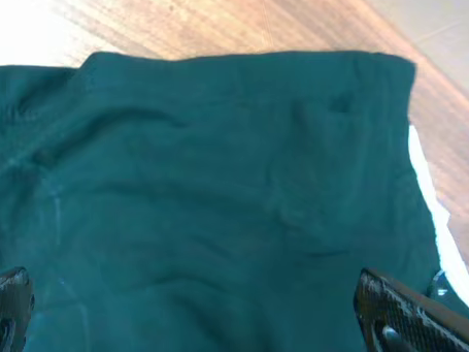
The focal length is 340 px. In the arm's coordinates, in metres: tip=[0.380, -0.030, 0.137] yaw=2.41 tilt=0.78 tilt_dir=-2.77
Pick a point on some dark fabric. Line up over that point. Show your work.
Dark fabric: at (192, 187)
Where the gripper would land: (104, 259)
Offset right in the image ≈ 0.065 m
Offset up in the image ≈ 0.055 m
Image right, in the arm's axes = (cos(yaw), sin(yaw)) = (cos(2.41), sin(2.41)) = (-0.744, 0.668)
Image up, in the arm's axes = (-sin(yaw), cos(yaw)) = (-0.668, -0.744)
Move = offset right * image right + offset up * image up = 0.065 * (-0.744, 0.668) + 0.055 * (-0.668, -0.744) = (-0.085, 0.003) m
Goal = tip + move = (0.380, -0.030) + (-0.085, 0.003) = (0.295, -0.027) m
Distance to move = sqrt((-0.085)^2 + 0.003^2) = 0.085 m
Lined up already (within 0.02 m)? 0.085 >= 0.02, so no
